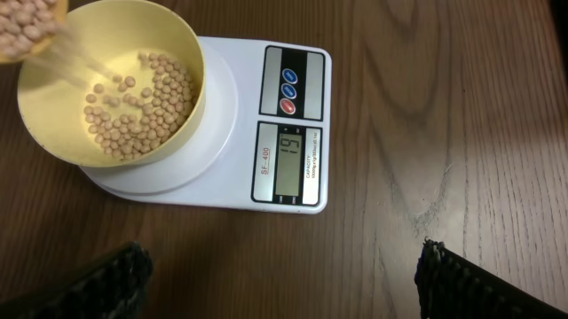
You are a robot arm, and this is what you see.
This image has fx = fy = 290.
* **end effector to the white scale located at x=249, y=164 axial:** 14.0 centimeters
* **fingertip-to-yellow bowl located at x=121, y=27 displacement:** left 12.3 centimeters, up 6.7 centimeters and forward 16.5 centimeters
* **tool tip to the display located at x=288, y=141:** 15.7 centimeters
* **the white scale located at x=249, y=164 left-right relation to gripper:** left
